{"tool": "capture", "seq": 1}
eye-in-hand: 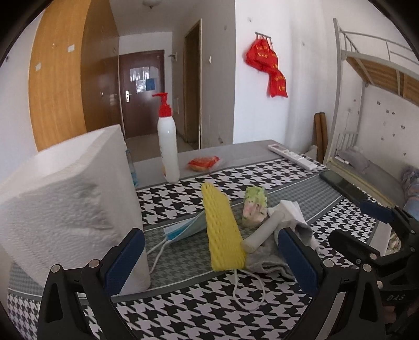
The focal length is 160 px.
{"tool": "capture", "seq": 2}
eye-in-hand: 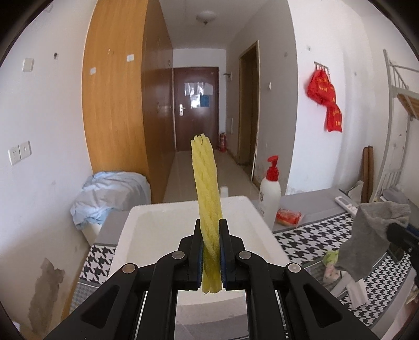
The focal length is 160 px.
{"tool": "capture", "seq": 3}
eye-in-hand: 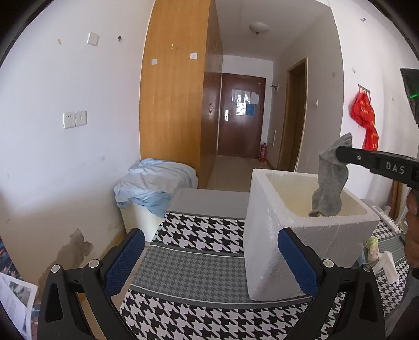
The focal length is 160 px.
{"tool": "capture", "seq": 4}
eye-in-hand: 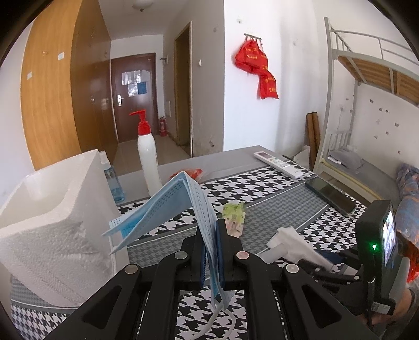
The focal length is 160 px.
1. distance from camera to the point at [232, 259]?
3.0 inches
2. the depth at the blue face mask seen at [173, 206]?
4.8 inches
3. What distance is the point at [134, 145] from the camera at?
118.1 inches
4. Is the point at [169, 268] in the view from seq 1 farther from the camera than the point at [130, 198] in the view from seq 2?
no
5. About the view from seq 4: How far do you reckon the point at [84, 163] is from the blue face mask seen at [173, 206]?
5.6 inches
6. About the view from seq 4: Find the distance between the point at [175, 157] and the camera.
94.3 inches
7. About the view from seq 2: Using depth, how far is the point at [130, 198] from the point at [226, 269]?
43.4 inches
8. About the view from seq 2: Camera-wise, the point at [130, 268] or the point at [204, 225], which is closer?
the point at [130, 268]
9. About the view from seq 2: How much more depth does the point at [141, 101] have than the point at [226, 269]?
38.2 inches
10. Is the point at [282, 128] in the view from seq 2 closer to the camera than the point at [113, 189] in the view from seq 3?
no
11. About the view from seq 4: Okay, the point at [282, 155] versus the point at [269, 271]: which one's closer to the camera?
the point at [269, 271]
